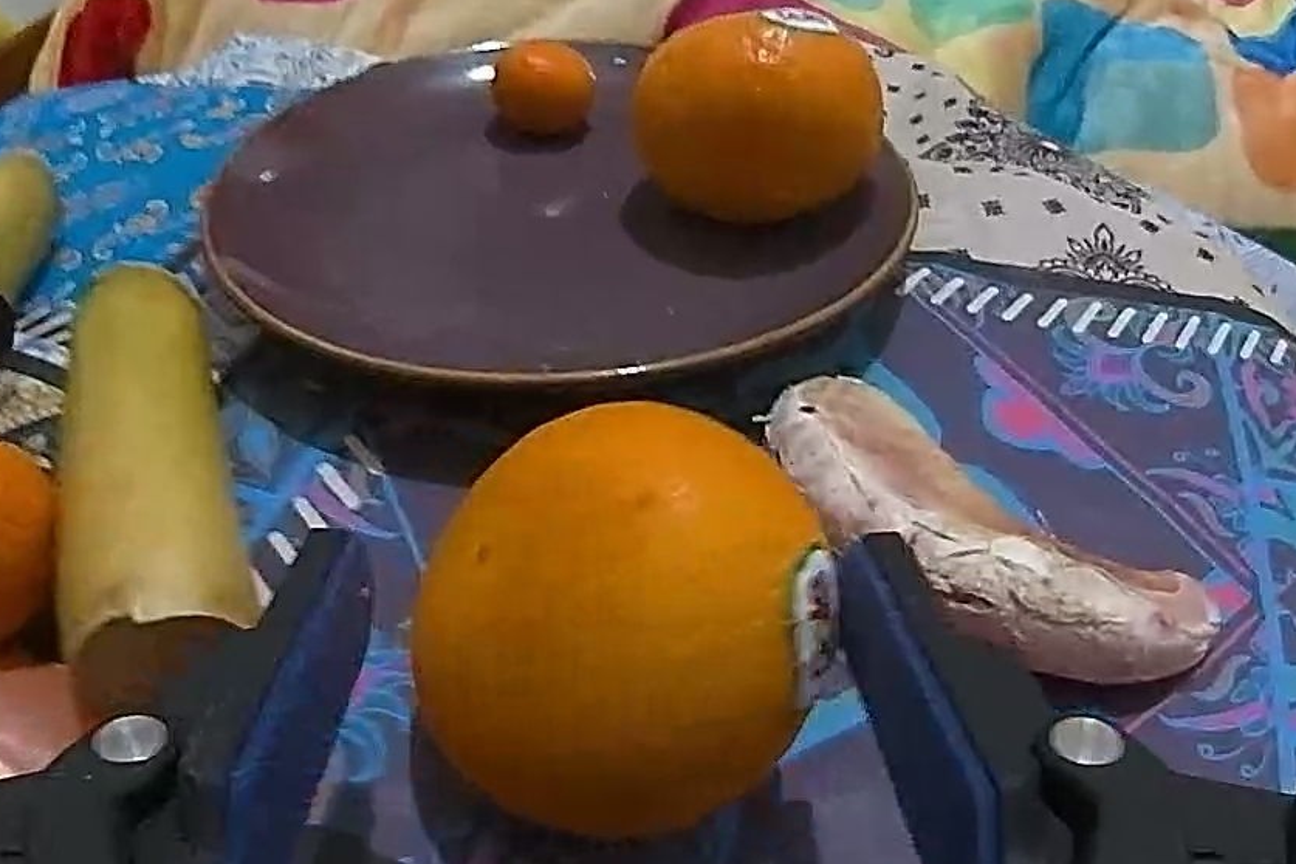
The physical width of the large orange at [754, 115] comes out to 6cm.
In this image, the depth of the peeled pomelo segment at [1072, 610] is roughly 14cm.
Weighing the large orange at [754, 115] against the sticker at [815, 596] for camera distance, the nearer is the sticker.
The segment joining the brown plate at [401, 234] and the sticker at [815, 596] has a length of 18cm.
